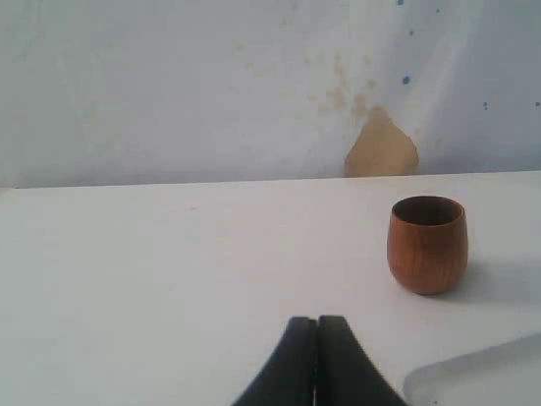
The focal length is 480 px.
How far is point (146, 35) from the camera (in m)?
0.705
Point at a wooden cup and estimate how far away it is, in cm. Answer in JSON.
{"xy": [426, 241], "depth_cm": 41.8}
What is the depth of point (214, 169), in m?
0.789
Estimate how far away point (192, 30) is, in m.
0.698
